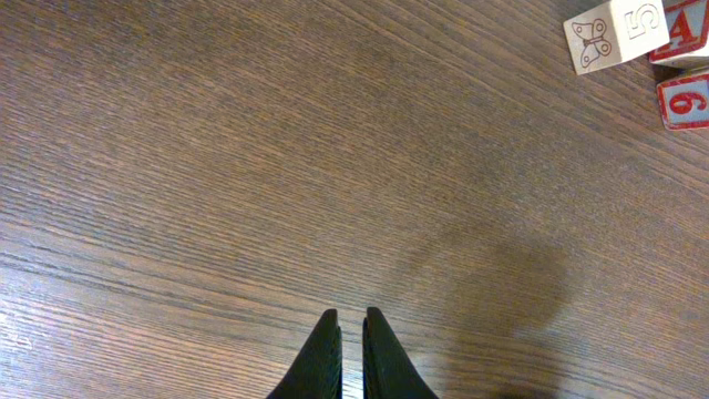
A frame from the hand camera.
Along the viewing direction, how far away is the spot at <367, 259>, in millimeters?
192 mm.
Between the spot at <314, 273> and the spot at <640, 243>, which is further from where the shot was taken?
The spot at <640, 243>.
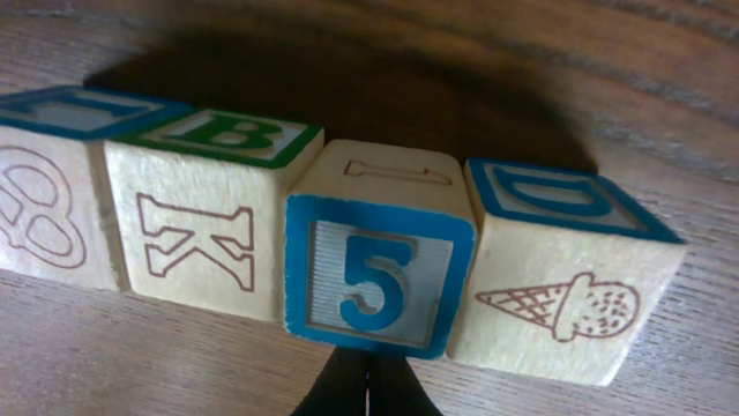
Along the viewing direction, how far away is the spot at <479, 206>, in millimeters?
61 mm.
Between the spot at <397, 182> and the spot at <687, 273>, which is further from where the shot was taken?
The spot at <687, 273>.
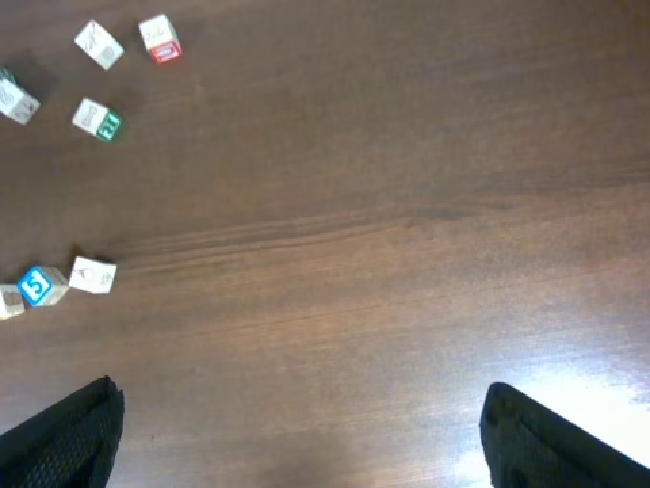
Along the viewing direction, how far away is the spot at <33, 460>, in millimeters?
62 mm.
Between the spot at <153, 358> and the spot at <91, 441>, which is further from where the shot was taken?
The spot at <153, 358>.
